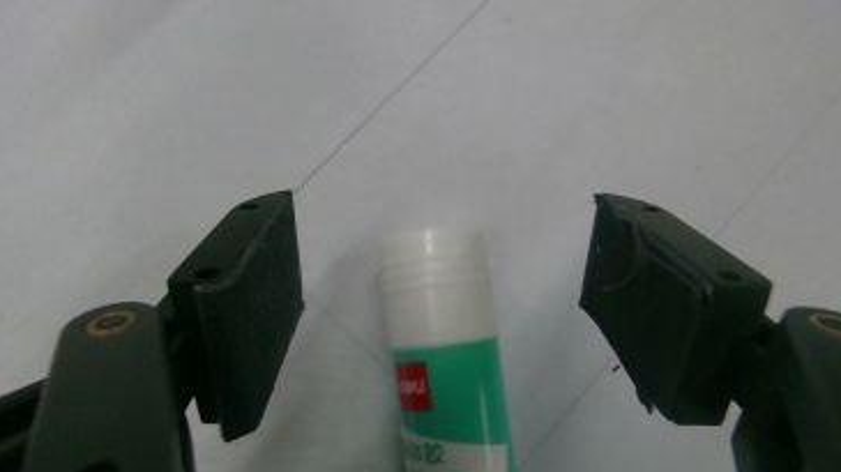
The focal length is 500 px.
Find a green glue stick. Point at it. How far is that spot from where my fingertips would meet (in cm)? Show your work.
Where the fingertips would meet: at (432, 254), depth ≈ 10.8 cm
Green glue stick: at (459, 463), depth ≈ 10.5 cm
Ahead = object depth - fingertip depth = 10.5 - 10.8 = -0.3 cm
Right of the fingertips ≈ 0.6 cm
Down from the fingertips ≈ 4.4 cm
Straight-line distance = sqrt(ahead^2 + right^2 + down^2) = sqrt((-0.3)^2 + 0.6^2 + 4.4^2) = 4.5 cm
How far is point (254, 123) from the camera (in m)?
0.138
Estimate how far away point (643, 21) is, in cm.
14.2
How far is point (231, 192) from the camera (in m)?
0.136
